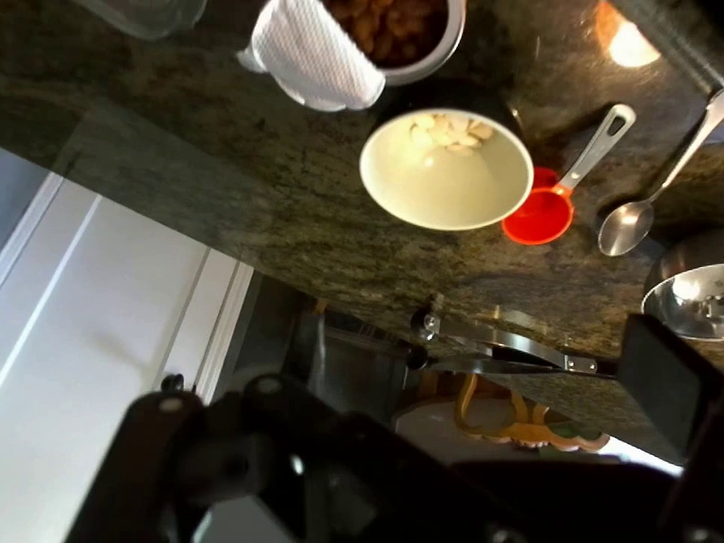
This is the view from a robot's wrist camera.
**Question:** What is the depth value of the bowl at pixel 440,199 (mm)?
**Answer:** 414 millimeters.

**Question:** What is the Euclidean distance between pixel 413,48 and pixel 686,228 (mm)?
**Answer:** 299 millimeters.

